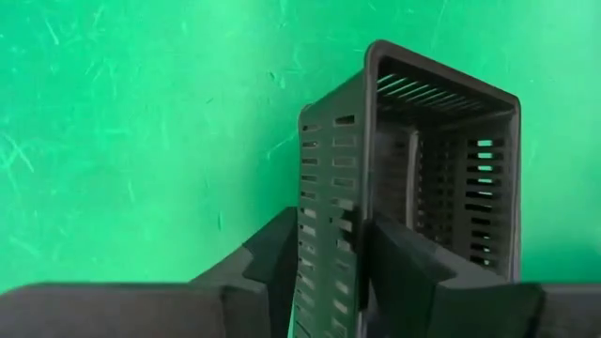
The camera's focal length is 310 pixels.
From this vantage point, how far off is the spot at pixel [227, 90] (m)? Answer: About 0.199 m.
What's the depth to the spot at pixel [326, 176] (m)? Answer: About 0.123 m.
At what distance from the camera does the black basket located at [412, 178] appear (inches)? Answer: About 8.4 in.
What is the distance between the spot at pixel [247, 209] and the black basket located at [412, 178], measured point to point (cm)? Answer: About 11.6 cm.
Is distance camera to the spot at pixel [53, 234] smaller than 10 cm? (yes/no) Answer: No.
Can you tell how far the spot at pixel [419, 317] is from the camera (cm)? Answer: About 6.5 cm.
